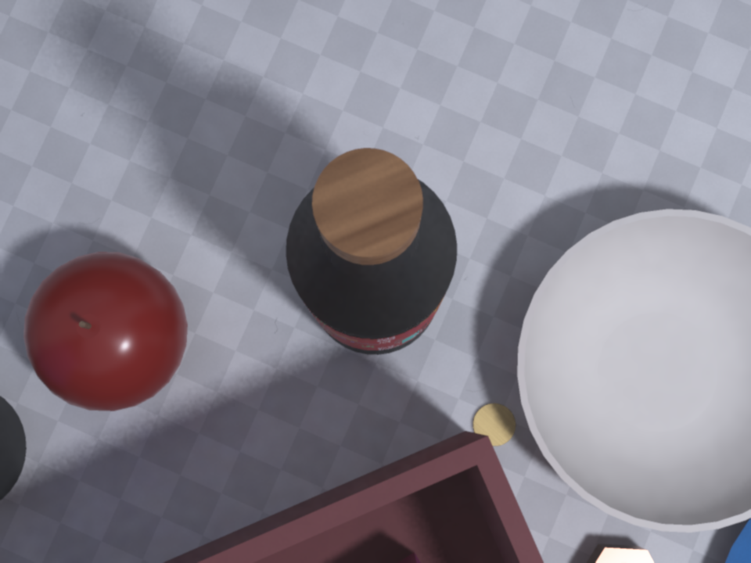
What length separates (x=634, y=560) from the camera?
516 millimetres

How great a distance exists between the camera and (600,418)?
21.09 inches

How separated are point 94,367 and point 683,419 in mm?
263

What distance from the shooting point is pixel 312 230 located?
1.246 ft

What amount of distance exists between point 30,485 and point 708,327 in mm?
320

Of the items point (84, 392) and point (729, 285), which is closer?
point (84, 392)

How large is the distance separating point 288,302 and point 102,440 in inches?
4.19

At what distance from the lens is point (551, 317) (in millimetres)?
523

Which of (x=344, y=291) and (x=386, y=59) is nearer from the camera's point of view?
(x=344, y=291)

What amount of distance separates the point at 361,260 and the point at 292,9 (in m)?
0.271

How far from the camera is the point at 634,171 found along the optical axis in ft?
1.814

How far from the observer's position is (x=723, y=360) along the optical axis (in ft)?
1.766

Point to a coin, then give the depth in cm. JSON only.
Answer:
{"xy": [494, 423], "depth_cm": 53.8}

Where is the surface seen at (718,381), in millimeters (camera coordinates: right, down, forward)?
(157, 46, 537)

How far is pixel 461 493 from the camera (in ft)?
1.752

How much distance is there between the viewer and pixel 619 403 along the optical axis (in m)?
0.537

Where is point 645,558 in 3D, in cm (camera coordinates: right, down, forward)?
(11.9, 12.2, 51.6)

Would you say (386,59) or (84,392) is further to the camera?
(386,59)
